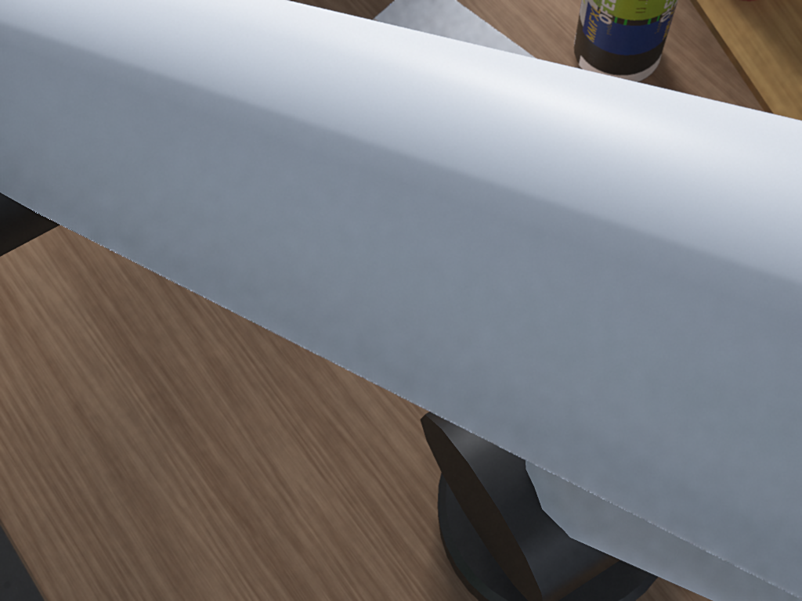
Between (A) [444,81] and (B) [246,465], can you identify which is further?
(B) [246,465]

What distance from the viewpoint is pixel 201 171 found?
19.1cm

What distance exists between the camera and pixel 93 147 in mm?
212

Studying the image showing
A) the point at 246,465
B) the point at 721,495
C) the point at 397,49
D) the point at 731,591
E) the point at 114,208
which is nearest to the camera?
the point at 721,495

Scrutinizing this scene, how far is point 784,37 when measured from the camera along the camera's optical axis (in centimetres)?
63.6

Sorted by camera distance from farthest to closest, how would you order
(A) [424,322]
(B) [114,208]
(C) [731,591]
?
(C) [731,591]
(B) [114,208]
(A) [424,322]

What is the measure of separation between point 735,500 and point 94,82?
148 millimetres

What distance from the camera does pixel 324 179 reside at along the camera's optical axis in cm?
17.4

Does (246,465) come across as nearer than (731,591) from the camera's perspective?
No

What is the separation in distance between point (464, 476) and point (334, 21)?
238 millimetres

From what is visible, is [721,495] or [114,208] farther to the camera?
[114,208]

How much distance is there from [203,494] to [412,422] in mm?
115

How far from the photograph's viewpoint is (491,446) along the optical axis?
1.234 feet

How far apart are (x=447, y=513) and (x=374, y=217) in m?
0.354

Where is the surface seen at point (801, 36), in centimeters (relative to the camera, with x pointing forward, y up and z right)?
(63.6, 16.1, 24.4)

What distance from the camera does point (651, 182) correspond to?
145mm

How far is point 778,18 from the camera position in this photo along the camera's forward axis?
2.106 feet

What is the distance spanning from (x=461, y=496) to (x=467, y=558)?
7.1 centimetres

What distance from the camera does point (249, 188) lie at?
18.3 cm

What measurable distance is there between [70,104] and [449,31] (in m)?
0.431

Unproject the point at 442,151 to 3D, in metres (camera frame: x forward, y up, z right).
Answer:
(0.162, 0.023, 0.007)

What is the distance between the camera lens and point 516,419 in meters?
0.160

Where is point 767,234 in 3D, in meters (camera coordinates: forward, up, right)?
(0.133, 0.008, 0.047)
